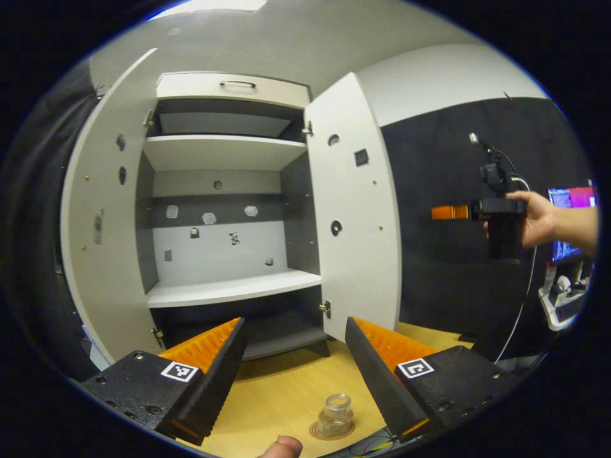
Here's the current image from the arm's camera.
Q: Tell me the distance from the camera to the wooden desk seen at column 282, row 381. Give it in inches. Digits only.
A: 16.3
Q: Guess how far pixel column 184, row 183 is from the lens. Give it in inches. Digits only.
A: 23.6
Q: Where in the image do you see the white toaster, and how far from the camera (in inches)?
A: Not in view.
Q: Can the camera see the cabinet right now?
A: Yes.
